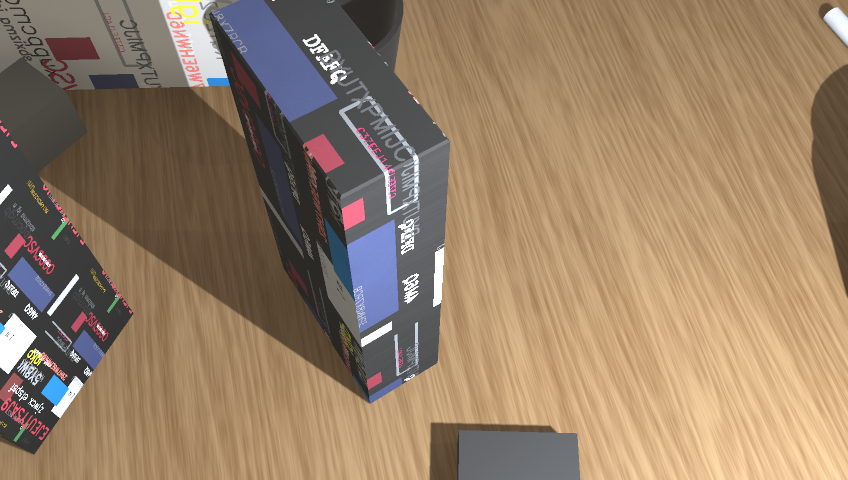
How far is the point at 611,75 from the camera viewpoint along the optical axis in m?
0.504

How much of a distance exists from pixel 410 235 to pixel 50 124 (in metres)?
0.261

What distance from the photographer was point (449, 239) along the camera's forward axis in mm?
449

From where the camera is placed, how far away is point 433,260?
31.8cm

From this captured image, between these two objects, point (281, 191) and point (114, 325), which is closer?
point (281, 191)

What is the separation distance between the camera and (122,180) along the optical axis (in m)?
0.466

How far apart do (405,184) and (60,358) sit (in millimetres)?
208

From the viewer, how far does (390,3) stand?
1.394 feet

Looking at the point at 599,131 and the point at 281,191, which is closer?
the point at 281,191

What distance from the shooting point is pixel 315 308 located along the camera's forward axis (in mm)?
408

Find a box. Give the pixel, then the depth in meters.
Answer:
(344,180), 0.249 meters

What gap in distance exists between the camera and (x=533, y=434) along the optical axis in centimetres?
38.0

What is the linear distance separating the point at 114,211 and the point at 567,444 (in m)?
0.263

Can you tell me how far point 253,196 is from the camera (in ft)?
1.513

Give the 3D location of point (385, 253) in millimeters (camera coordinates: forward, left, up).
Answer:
(290, 13, -5)

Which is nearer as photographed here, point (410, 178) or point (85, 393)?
point (410, 178)

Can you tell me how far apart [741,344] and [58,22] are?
1.262 feet

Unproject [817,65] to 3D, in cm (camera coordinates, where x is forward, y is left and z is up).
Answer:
(50.9, -23.3, 10.3)
